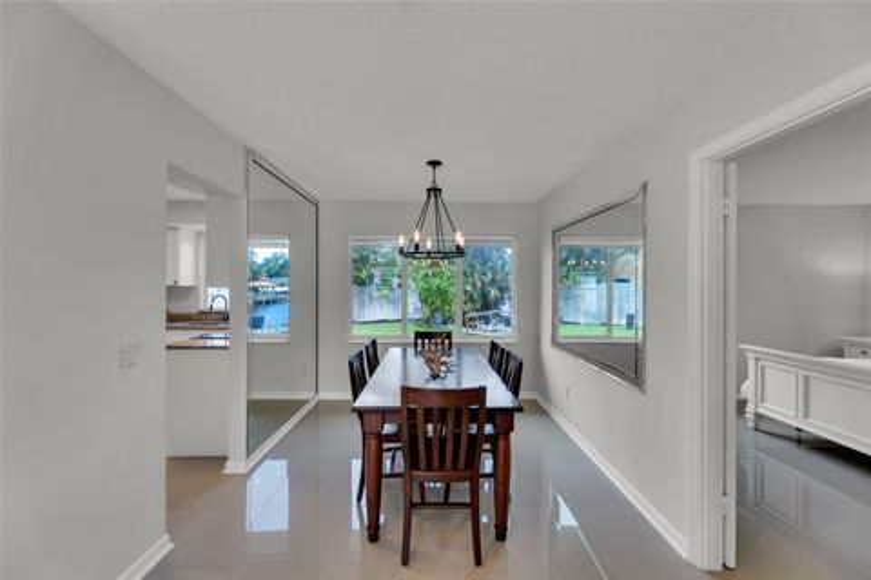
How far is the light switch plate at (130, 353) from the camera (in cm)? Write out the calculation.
Edges: (129, 341), (129, 368)
Real size: about 13.1 cm
Size in the image = 368 - 341 = 27 px
Focal length: about 460 px
Distance from the camera = focal length * real size / size in the image = 460 * 13.1 / 27 = 223.2 cm
